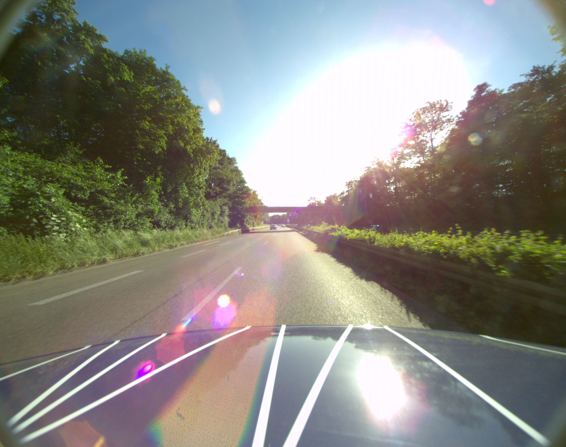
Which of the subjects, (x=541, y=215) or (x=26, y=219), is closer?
(x=26, y=219)

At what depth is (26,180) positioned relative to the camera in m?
9.02

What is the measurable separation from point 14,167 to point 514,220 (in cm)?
3557

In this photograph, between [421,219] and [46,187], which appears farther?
[421,219]

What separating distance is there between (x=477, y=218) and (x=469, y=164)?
645 cm

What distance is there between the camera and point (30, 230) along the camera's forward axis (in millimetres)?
8384

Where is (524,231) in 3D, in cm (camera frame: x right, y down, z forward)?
(1977, 48, 1633)

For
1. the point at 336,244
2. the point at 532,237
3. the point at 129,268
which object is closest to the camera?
the point at 129,268

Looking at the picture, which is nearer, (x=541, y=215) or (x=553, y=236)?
(x=553, y=236)

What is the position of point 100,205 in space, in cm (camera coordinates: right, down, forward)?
(-1128, -123, 1218)

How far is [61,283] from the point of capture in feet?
20.9

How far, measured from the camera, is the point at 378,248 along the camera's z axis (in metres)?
6.84

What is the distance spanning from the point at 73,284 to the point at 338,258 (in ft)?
31.5

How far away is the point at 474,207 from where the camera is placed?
21.7 meters

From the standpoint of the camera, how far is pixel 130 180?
17.3 metres

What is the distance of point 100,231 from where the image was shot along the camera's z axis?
39.5ft

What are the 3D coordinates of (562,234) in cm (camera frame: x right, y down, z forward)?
(1988, 61, 1417)

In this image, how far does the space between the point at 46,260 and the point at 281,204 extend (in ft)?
146

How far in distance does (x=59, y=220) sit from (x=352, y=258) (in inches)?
536

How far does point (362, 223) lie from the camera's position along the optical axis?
51786 mm

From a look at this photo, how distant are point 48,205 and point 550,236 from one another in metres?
28.3

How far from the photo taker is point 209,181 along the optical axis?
3405 centimetres

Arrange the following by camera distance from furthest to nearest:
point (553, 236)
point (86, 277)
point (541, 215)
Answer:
point (541, 215)
point (553, 236)
point (86, 277)
